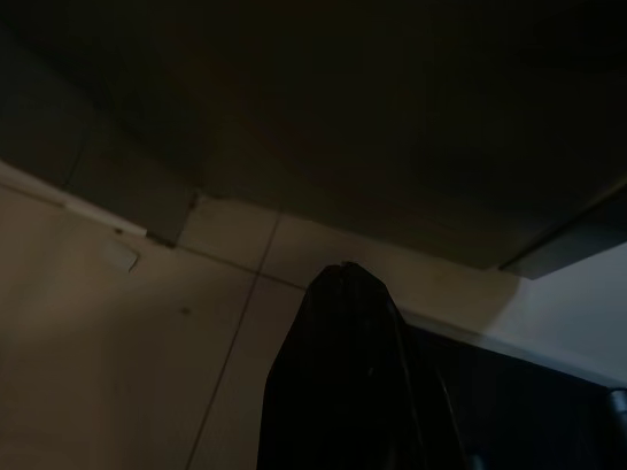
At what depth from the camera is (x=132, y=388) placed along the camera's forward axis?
0.809 meters

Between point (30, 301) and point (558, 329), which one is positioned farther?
point (30, 301)

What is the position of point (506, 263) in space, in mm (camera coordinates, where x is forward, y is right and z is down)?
(644, 272, 40)

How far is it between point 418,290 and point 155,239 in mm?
455

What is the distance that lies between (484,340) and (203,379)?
473 mm

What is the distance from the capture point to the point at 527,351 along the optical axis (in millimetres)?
700

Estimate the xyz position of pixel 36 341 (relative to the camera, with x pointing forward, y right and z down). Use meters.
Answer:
(0.853, -0.524, 0.202)

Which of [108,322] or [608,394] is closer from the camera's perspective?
[608,394]

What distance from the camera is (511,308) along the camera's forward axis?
0.720 meters

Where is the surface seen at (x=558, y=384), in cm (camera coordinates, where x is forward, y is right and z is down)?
(68.1, 36.8, 22.4)

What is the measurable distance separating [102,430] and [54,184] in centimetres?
49.4

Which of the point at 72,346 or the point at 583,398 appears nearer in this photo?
the point at 583,398

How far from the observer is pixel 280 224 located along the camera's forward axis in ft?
2.732

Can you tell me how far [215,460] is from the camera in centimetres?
75.8

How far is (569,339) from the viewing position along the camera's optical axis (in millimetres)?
694

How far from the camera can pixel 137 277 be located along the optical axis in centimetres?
85.0

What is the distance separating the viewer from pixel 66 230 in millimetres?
891

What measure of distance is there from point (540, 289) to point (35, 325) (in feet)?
2.959

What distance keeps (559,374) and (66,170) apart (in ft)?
2.425

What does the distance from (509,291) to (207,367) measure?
0.522m

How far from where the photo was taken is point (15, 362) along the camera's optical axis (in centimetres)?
85.2
